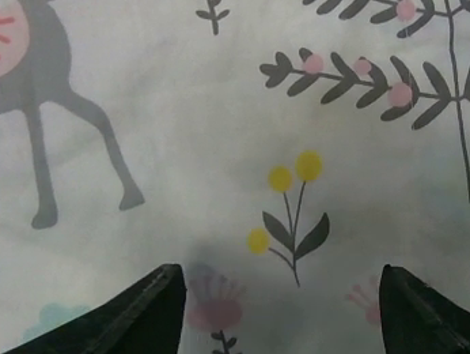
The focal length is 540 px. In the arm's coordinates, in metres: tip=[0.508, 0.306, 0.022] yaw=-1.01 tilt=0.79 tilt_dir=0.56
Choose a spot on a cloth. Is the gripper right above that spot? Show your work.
Cloth: at (239, 78)
Spot straight below the gripper: (279, 269)
Offset right in the image ≈ -0.011 m
Offset up in the image ≈ 0.054 m
Image right, in the arm's axes = (cos(yaw), sin(yaw)) = (cos(-1.01), sin(-1.01)) = (0.532, -0.847)
Image up, in the arm's axes = (-sin(yaw), cos(yaw)) = (0.847, 0.532)
Move = offset right × image right + offset up × image up = -0.011 × (0.532, -0.847) + 0.054 × (0.847, 0.532) = (0.040, 0.038) m
New position = tip + move = (0.508, 0.306) + (0.040, 0.038) = (0.548, 0.344) m
Distance to move = √(0.040² + 0.038²) = 0.055 m
Lined up (within 0.02 m)? 0.055 ≥ 0.02, so no
